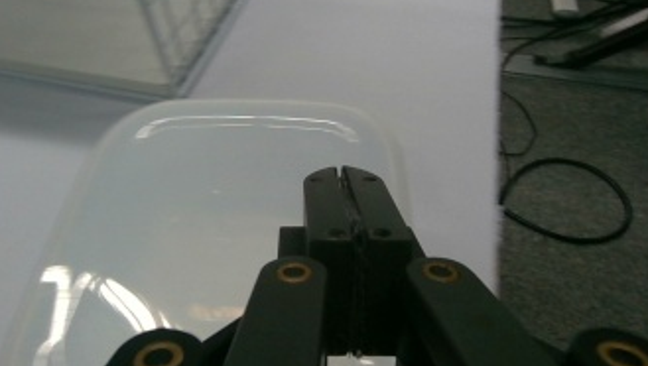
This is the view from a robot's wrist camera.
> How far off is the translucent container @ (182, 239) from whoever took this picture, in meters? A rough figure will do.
0.21 m
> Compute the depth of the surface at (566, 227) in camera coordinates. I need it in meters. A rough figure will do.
0.95 m
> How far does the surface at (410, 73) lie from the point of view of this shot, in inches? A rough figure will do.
11 in
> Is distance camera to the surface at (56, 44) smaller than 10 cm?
nope
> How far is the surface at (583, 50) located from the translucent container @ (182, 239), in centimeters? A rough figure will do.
135 cm
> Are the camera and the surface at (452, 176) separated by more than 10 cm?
yep
